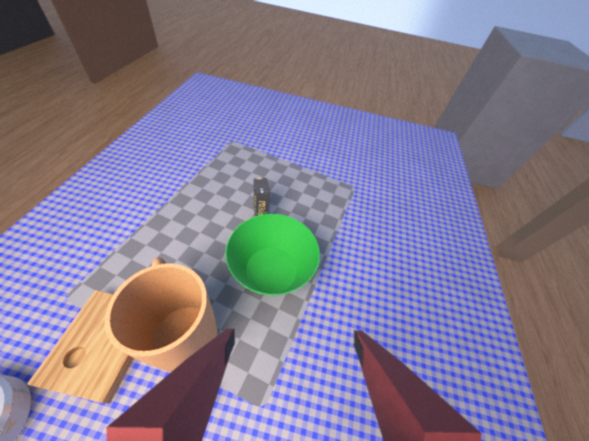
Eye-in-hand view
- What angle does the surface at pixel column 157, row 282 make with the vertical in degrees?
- approx. 0°
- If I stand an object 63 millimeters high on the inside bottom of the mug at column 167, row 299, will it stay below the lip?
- yes
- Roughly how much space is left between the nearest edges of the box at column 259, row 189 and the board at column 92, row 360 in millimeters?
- approx. 195 millimeters
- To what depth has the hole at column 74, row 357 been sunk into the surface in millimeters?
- approx. 9 millimeters
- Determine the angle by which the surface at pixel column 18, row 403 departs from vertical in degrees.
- approx. 0°
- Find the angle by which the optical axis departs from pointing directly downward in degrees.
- approx. 39°
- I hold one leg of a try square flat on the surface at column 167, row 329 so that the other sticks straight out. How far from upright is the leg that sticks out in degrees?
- approx. 0°
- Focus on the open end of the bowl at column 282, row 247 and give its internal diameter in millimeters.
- approx. 125 millimeters
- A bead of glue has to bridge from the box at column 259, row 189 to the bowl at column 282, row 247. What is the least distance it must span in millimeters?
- approx. 33 millimeters
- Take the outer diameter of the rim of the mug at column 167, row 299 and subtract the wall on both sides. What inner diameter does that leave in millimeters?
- approx. 79 millimeters
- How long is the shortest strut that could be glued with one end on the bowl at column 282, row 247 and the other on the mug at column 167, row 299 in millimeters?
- approx. 38 millimeters
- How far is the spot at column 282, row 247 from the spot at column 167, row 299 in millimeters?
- approx. 179 millimeters
